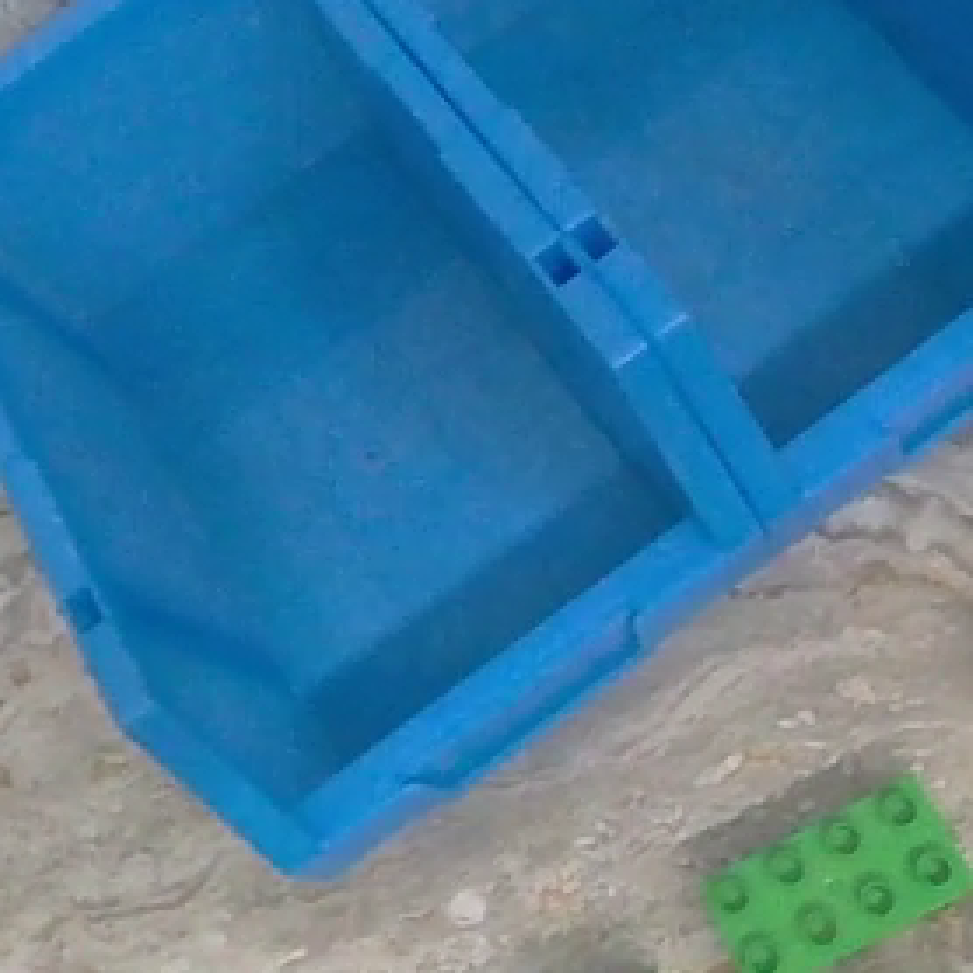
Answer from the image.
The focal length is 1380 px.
1. What does the dark green plastic lego brick at 869,869 measure lengthwise, in inches?
2.5
2. Camera-wise, the dark green plastic lego brick at 869,869 or the blue tray at 691,89, which is closer?
dark green plastic lego brick
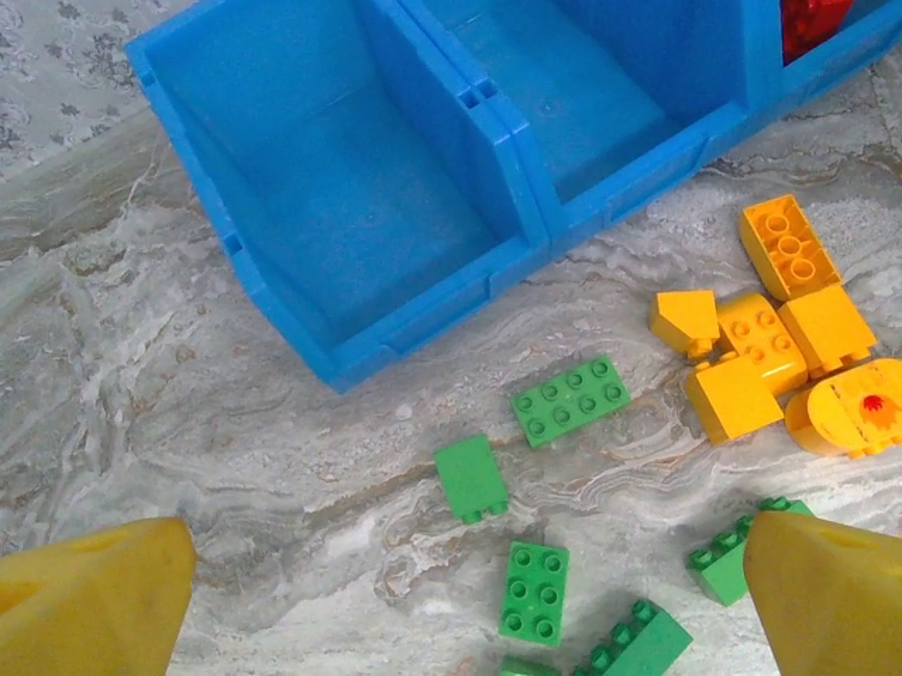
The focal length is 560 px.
3. Camera-wise, the dark green plastic lego brick at 587,393 or the blue tray at 392,158, which is closer?
dark green plastic lego brick
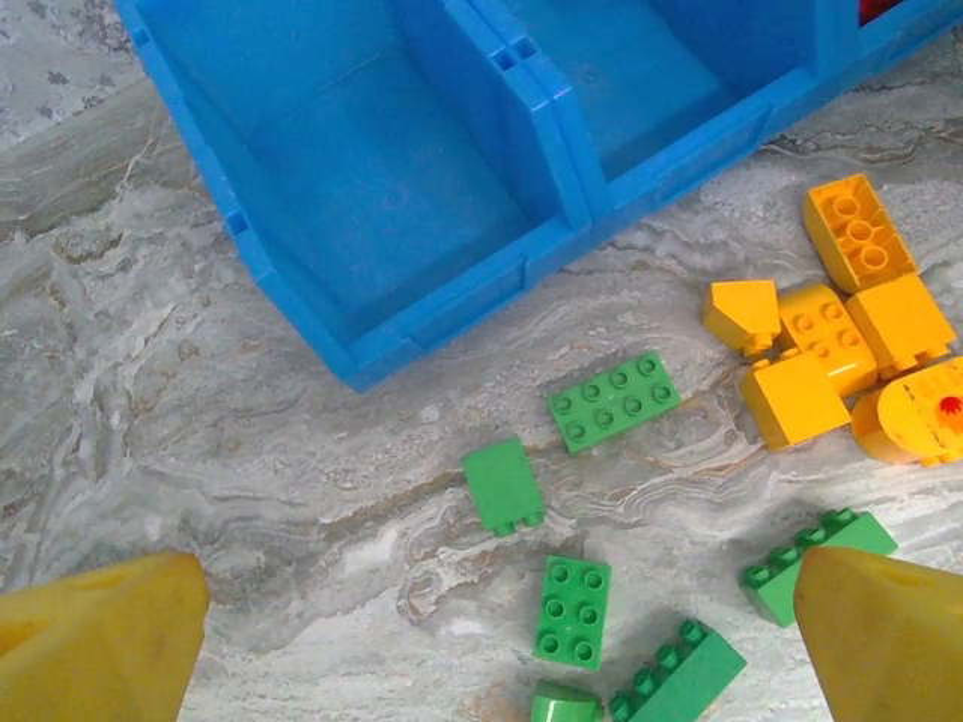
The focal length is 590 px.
4. Camera-wise, the dark green plastic lego brick at 629,394 or the blue tray at 410,158, which is closer?
dark green plastic lego brick
